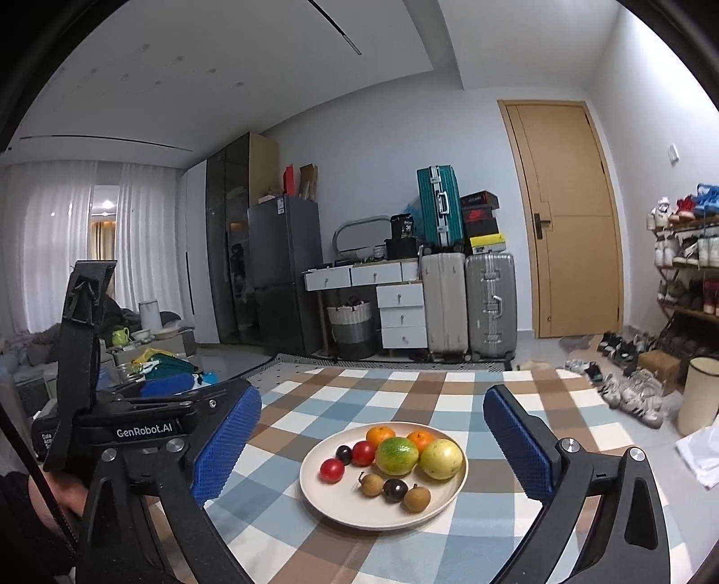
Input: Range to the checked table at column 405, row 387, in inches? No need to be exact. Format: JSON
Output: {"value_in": 21}
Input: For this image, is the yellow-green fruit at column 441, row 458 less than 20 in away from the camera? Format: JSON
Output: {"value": true}
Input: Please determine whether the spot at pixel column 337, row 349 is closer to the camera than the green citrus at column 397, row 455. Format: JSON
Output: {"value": false}
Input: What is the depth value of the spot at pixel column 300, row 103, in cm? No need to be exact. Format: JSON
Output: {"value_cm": 225}
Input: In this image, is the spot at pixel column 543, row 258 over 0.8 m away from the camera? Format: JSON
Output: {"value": true}
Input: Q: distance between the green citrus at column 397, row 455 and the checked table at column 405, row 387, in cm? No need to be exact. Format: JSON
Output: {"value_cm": 28}
